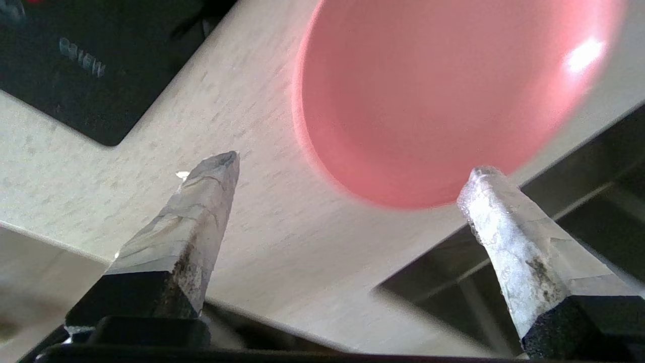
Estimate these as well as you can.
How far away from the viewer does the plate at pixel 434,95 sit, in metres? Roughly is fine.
Estimated at 0.24 metres.
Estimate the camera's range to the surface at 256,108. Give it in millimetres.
It's roughly 214 millimetres from the lens.
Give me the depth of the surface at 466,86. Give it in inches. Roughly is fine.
Approximately 9 inches.
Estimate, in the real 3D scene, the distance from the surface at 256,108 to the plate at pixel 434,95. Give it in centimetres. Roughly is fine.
Estimated: 13 centimetres.
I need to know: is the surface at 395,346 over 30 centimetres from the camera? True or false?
True
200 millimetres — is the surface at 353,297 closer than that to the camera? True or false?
False
